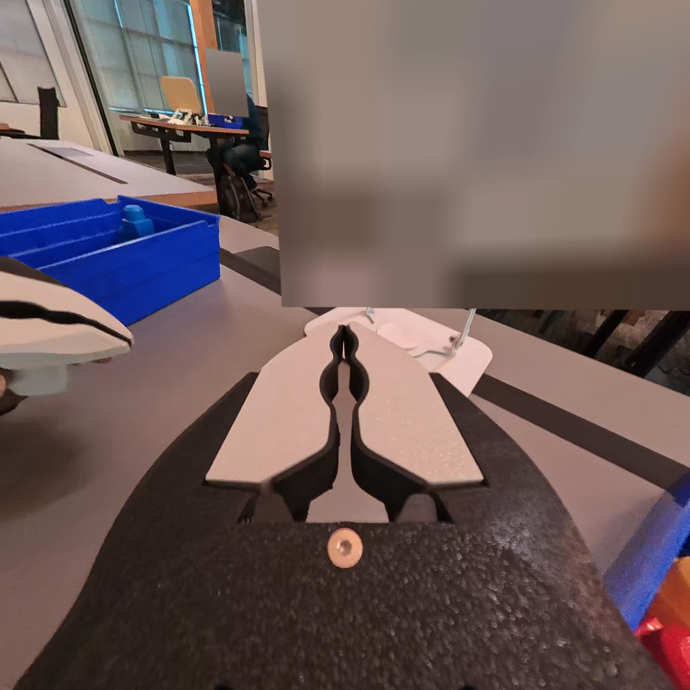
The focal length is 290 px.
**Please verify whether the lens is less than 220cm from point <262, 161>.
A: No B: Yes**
A: No

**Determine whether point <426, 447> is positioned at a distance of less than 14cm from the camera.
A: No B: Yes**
B: Yes

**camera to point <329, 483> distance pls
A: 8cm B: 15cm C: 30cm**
A: 8cm

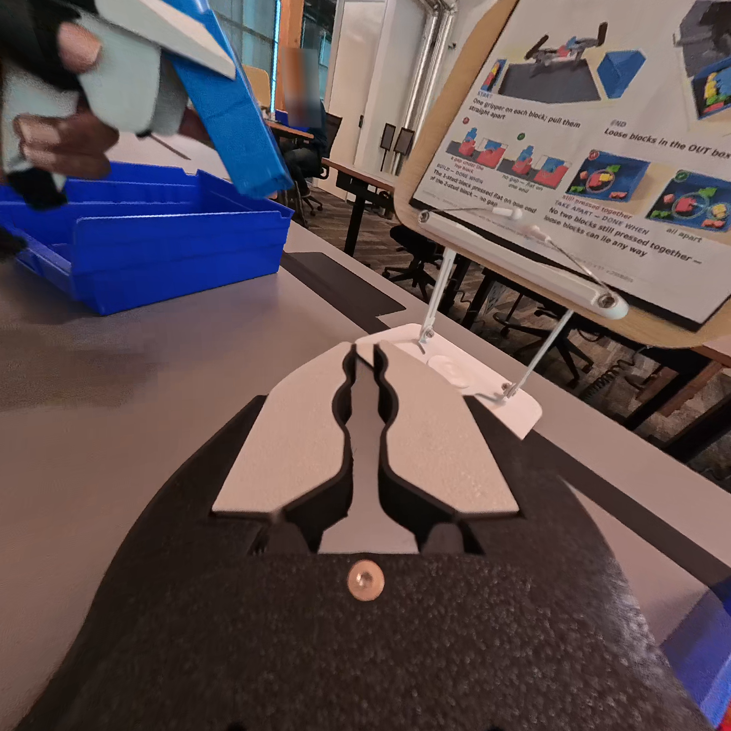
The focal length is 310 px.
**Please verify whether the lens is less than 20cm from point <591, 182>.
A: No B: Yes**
A: No

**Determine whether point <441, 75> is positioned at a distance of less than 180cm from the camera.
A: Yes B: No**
B: No

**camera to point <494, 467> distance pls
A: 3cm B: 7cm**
B: 7cm

